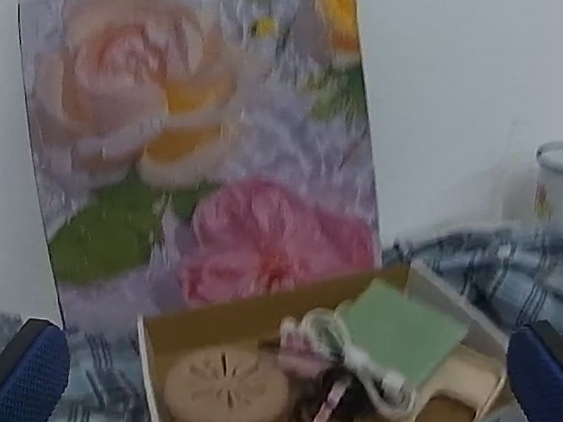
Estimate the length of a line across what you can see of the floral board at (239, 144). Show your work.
Actual size ≈ 29.5 cm
Edge pixels: (34, 168), (369, 130)
Apparent size = √((369 − 34)² + (168 − 130)²) = 337 px
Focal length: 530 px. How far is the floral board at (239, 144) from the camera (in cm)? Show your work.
Distance = focal length × actual size / apparent size = 530 × 29.5 / 337 = 46.4 cm
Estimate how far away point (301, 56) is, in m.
0.457
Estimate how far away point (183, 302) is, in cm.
44.5
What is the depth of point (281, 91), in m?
0.454
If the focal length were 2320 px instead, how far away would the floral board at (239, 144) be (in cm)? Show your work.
Distance = focal length × actual size / apparent size = 2320 × 29.5 / 337 = 203.1 cm
